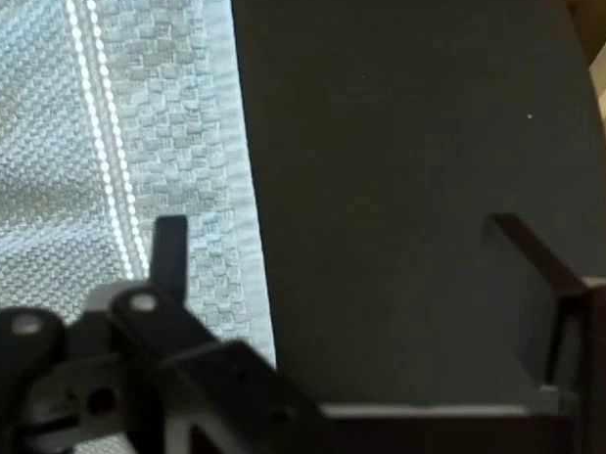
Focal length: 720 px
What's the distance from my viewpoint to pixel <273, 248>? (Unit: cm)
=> 34.7
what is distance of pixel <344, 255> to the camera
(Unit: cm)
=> 35.4
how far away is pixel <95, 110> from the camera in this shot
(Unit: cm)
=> 30.1
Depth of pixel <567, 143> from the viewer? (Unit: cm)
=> 33.8
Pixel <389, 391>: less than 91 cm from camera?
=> yep
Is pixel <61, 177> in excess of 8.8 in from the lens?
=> yep
